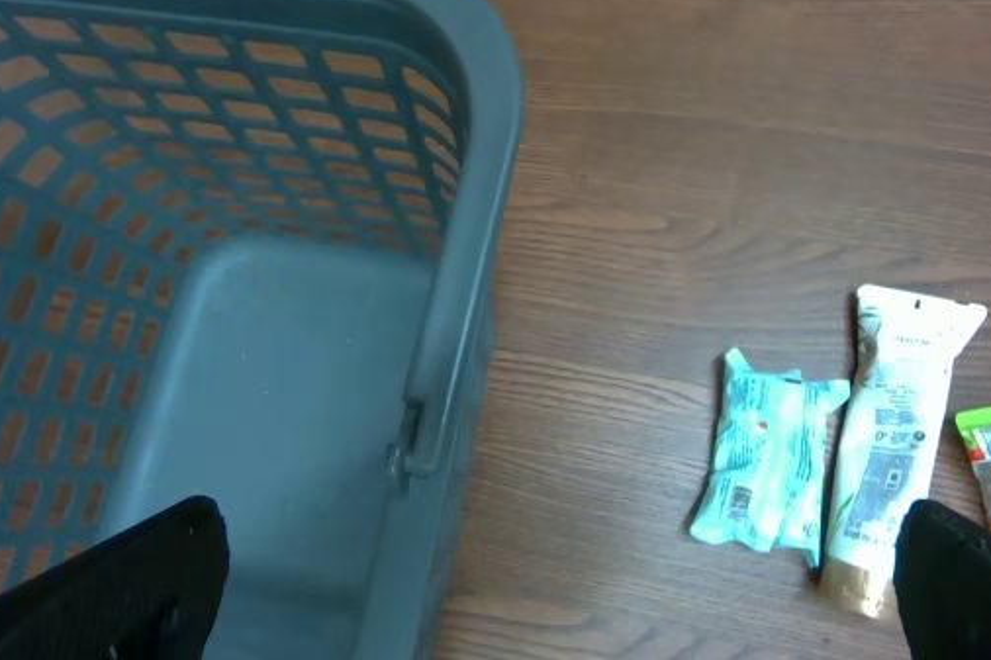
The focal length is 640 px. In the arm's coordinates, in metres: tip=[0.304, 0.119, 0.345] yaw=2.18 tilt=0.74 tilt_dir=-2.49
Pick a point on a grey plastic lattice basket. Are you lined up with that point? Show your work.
Grey plastic lattice basket: at (222, 124)
Spot straight below the gripper: (572, 504)
Error right in the picture: about -0.175 m
Error up in the picture: about 0.184 m
Picture right, in the arm's axes = (cos(yaw), sin(yaw)) = (cos(2.18), sin(2.18)) = (-0.572, 0.820)
Picture up, in the arm's axes = (-sin(yaw), cos(yaw)) = (-0.820, -0.572)
Move = error right * picture right + error up * picture up = -0.175 * (-0.572, 0.820) + 0.184 * (-0.820, -0.572) = (-0.051, -0.249) m
New position = tip + move = (0.304, 0.119) + (-0.051, -0.249) = (0.253, -0.130) m
Distance to move = sqrt((-0.051)^2 + (-0.249)^2) = 0.254 m
Lined up (within 0.02 m)? 0.254 >= 0.02, so no
